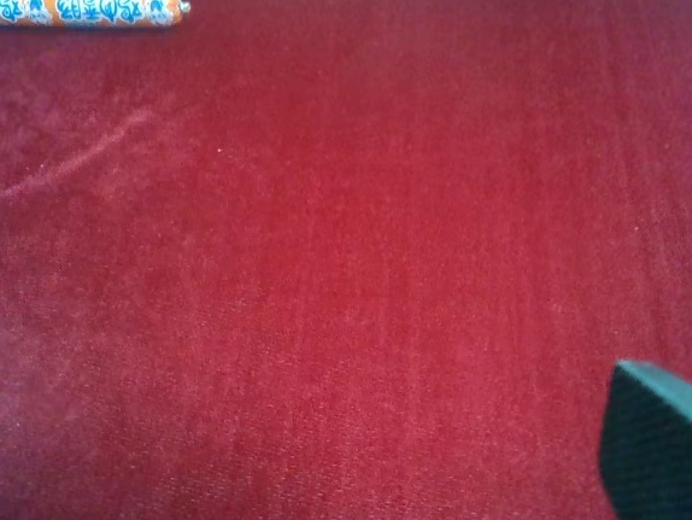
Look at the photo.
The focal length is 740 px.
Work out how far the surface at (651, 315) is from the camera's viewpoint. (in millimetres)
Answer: Looks like 408 mm.
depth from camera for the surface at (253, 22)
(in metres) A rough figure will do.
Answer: The surface at (253, 22) sits about 0.56 m away.
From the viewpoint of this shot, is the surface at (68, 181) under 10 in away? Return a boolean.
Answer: false
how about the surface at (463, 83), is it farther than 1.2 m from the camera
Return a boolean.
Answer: false
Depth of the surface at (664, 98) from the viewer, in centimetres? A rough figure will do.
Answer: I'd say 50 cm.
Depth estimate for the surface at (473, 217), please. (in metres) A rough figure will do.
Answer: Depth: 0.45 m.
